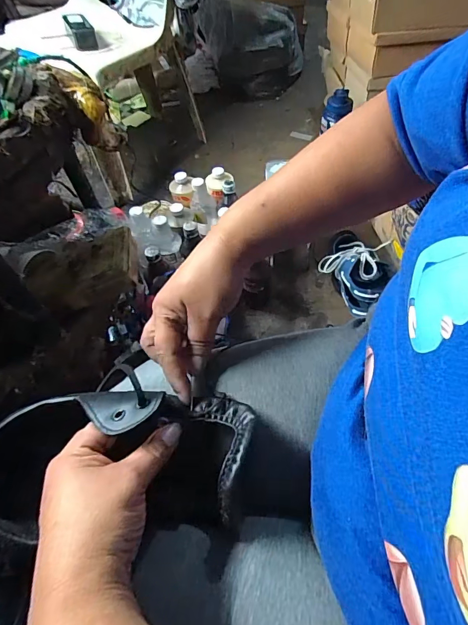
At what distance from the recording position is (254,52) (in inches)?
52.54

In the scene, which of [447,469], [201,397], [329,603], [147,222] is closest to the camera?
[447,469]

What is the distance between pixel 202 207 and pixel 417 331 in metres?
0.839

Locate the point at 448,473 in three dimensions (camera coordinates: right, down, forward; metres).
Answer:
(0.087, 0.063, 0.157)

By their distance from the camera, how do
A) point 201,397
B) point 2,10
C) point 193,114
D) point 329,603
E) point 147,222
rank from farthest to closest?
point 2,10
point 193,114
point 147,222
point 201,397
point 329,603

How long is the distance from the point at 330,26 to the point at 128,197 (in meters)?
0.782

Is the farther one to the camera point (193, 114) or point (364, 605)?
point (193, 114)

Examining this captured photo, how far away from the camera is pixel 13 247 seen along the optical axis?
0.653m

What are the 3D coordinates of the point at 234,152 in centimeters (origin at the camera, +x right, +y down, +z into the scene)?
(0.6, -54.8, 124.1)

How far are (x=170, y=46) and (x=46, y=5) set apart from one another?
2.668 feet

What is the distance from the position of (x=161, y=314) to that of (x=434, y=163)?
0.245 meters

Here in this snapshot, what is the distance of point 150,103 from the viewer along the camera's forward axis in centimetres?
134.9

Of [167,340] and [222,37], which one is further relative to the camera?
[222,37]

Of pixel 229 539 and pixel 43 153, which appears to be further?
pixel 43 153

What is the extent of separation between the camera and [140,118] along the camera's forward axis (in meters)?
1.460

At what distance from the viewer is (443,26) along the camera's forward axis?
0.794 m

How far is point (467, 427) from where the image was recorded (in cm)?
15.2

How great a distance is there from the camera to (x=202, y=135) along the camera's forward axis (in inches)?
49.10

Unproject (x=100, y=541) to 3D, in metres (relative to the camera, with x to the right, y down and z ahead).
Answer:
(-0.069, 0.119, 0.239)

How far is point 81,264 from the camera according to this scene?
59.2 cm

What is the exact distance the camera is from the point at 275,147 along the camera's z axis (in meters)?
1.234

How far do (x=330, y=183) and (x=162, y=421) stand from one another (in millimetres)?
231

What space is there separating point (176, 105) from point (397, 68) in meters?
0.854
